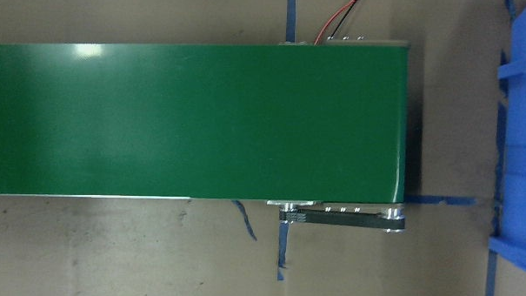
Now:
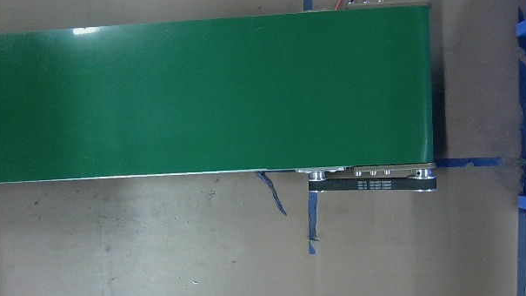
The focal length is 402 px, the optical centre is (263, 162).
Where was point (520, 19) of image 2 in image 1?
[503, 62]
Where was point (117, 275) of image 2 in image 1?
[84, 289]
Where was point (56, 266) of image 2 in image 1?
[22, 277]
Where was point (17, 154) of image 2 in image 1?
out of view
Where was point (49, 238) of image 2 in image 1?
[17, 247]
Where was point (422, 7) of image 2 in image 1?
[402, 48]
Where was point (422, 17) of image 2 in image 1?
[400, 59]
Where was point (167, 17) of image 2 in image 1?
[148, 34]
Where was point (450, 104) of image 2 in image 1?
[427, 141]
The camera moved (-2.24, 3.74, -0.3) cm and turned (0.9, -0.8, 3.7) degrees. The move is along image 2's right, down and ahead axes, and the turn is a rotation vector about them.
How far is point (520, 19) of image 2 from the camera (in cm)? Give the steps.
Match in image 1: (503, 62)
Lens distortion: small
Without the rotation = (503, 62) rotated by (-0.9, 0.8, -3.7) degrees = (503, 52)
Parallax in y = 52 - 19 = 33 px
Pixels from centre = 52 - 162 = -110 px
Depth = (focal length · move down - pixels from centre · move ahead) / parallax = (402 · 3.74 - (-110) · (-0.3)) / 33 = (1503.48 - 33) / 33 = 1470.48 / 33 = 44.6 cm
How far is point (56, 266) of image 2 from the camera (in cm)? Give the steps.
Match in image 1: (22, 277)
Lens distortion: small
Without the rotation = (22, 277) rotated by (-0.9, 0.8, -3.7) degrees = (36, 298)
Parallax in y = 298 - 266 = 32 px
Pixels from centre = 298 - 162 = 136 px
Depth = (focal length · move down - pixels from centre · move ahead) / parallax = (402 · 3.74 - 136 · (-0.3)) / 32 = (1503.48 - (-40.8)) / 32 = 1544.28 / 32 = 48.3 cm
